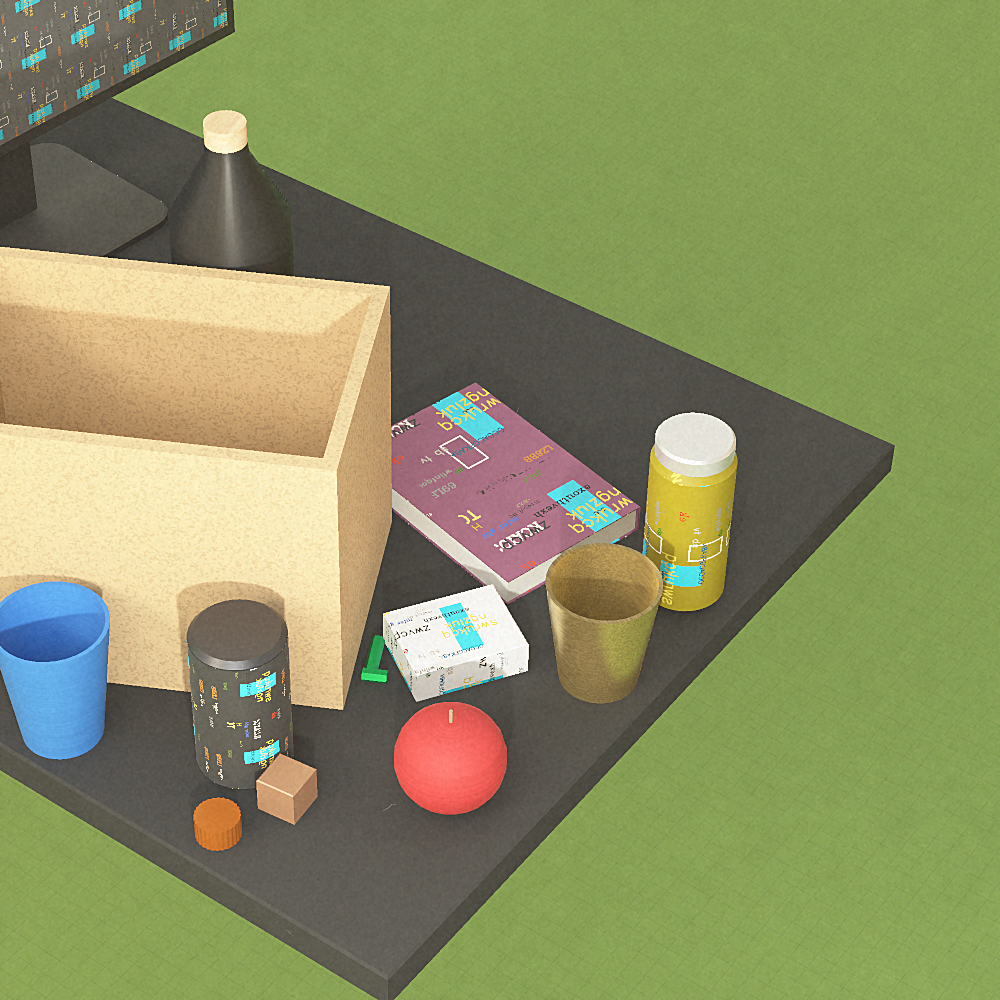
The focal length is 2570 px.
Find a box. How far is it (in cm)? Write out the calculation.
Pixel: (455, 642)
Edges: (394, 659), (516, 625)
Apparent size = √((516 - 394)² + (659 - 625)²) = 127 px
Physical size ≈ 8.9 cm
Depth = focal length × physical size / apparent size = 2570 × 8.9 / 127 = 180.1 cm
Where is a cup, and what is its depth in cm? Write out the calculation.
Pixel: (602, 595)
Edges: (573, 695), (615, 544)
Apparent size = √((615 - 573)² + (695 - 544)²) = 157 px
Physical size ≈ 11.0 cm
Depth = focal length × physical size / apparent size = 2570 × 11.0 / 157 = 180.1 cm
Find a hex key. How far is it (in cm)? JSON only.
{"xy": [374, 662], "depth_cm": 181.5}
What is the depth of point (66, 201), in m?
2.227
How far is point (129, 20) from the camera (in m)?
2.184
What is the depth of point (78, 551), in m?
1.726
